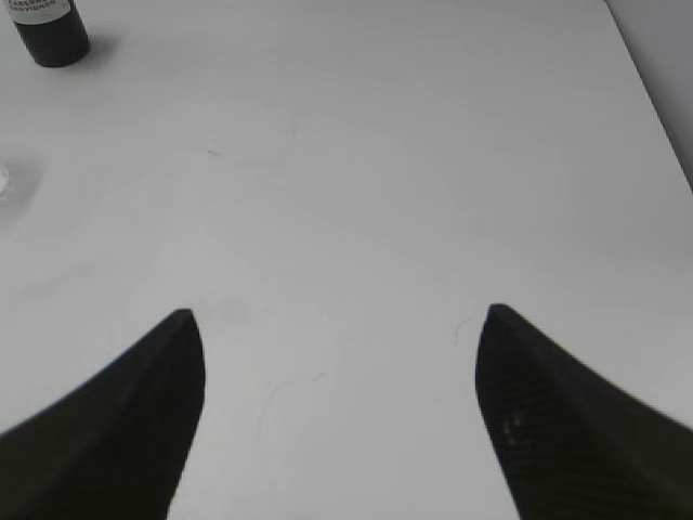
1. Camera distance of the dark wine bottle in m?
Somewhere near 0.513 meters.
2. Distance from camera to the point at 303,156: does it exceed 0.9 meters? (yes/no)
no
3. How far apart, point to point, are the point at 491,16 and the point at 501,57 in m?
~0.075 meters
